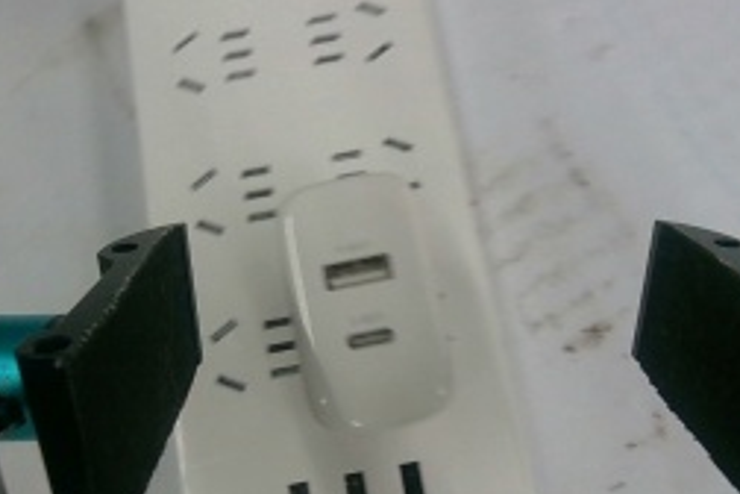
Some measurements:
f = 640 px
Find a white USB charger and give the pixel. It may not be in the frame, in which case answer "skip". column 368, row 313
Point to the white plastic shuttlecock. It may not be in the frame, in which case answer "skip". skip
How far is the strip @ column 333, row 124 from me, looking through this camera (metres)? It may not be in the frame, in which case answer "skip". 0.176 meters
